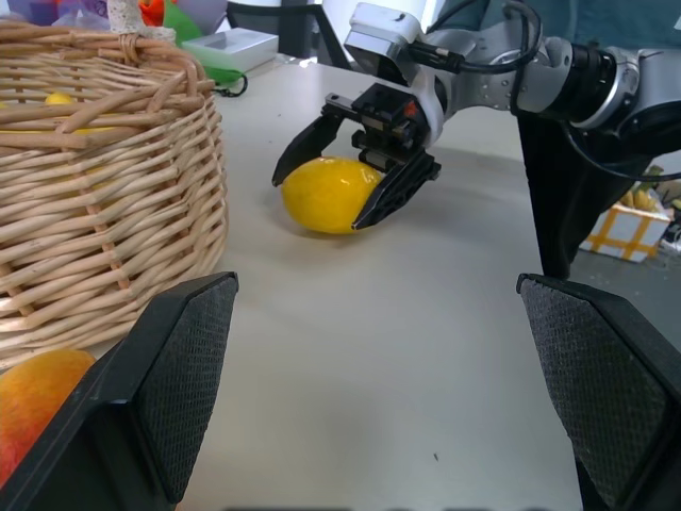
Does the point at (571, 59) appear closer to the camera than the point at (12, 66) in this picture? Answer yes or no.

no

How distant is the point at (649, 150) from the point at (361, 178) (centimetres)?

It comes to 25.4 cm.

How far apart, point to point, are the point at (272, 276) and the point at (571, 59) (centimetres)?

28.1 cm

